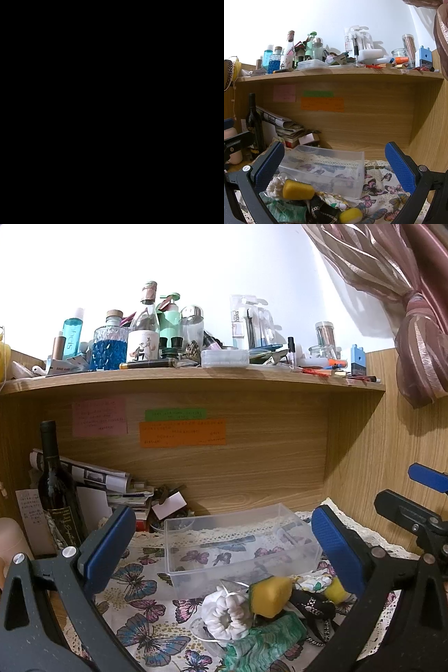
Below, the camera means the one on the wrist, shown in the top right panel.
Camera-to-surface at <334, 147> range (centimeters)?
55.1
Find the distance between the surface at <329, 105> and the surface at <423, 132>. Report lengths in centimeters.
40.5
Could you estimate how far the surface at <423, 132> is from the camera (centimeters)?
34.2
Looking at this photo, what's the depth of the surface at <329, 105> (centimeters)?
52.7
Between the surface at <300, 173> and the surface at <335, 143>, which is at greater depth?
surface at <335, 143>
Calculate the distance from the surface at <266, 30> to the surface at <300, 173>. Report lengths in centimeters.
85.3
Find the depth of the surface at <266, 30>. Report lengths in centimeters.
56.0
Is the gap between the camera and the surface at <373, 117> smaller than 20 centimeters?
nope
